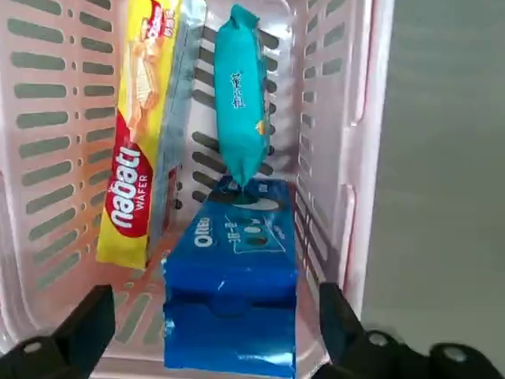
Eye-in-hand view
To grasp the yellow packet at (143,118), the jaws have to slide left.
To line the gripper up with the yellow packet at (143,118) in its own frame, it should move 5.0 cm left and 7.5 cm up.
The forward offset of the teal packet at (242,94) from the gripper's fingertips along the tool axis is 11.4 cm.
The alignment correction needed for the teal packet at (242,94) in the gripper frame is 1.1 cm right and 9.3 cm up.
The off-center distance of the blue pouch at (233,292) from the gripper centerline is 0.6 cm right.
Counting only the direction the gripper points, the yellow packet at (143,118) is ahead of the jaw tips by 6.7 cm.
